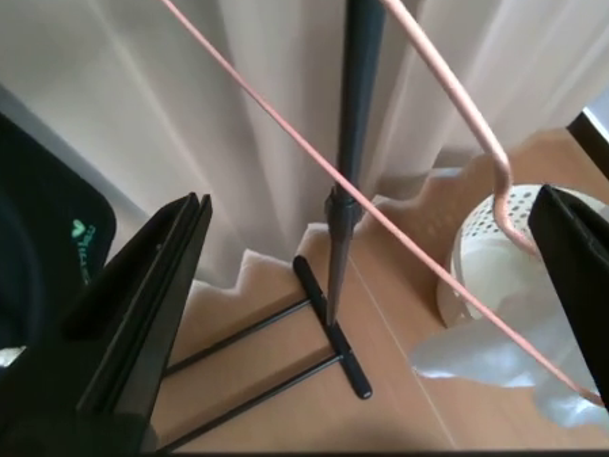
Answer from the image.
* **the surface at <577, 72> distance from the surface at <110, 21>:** 38.8in
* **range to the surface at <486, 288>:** 44.5in
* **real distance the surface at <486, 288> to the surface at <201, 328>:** 29.8in
